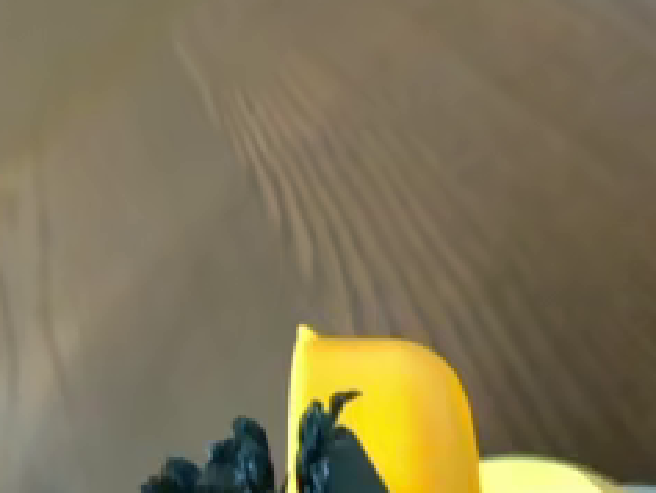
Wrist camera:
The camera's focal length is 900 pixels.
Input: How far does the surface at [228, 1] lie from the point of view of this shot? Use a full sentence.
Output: The camera's distance to the surface at [228, 1] comes out to 78.8 cm.
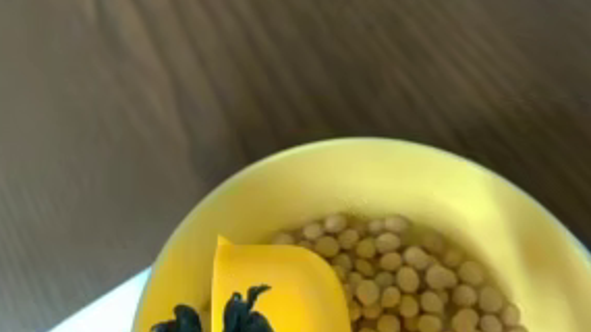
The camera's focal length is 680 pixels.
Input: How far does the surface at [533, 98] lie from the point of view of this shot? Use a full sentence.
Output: The camera's distance to the surface at [533, 98] comes out to 27.2 cm.
